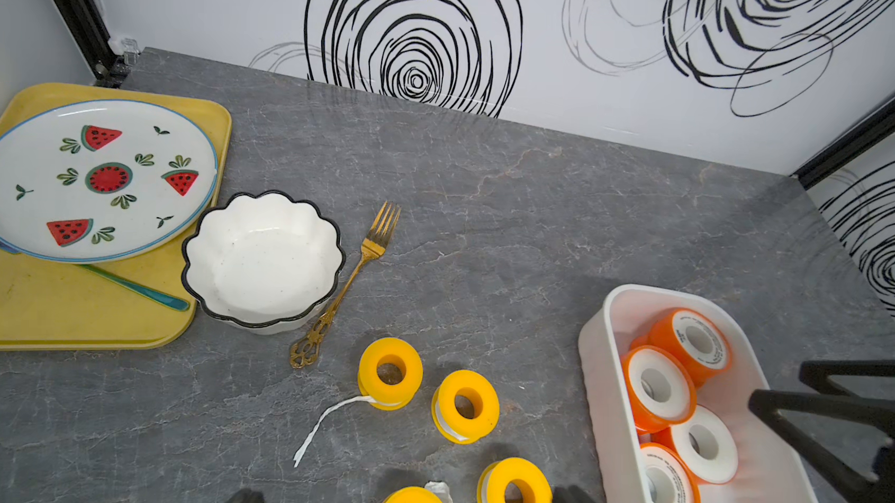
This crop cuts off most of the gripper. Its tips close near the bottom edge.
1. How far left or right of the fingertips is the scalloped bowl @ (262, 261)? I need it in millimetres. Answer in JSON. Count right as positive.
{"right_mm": -147}
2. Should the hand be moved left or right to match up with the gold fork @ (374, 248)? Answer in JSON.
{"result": "left"}
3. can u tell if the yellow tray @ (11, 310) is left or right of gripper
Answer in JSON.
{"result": "left"}
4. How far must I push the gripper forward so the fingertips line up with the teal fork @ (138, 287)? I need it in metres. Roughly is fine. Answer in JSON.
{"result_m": 0.24}
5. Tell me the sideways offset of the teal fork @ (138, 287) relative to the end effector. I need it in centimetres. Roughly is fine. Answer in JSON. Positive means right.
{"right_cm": -25}
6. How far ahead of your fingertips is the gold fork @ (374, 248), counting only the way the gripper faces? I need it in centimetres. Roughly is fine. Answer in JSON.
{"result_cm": 32}
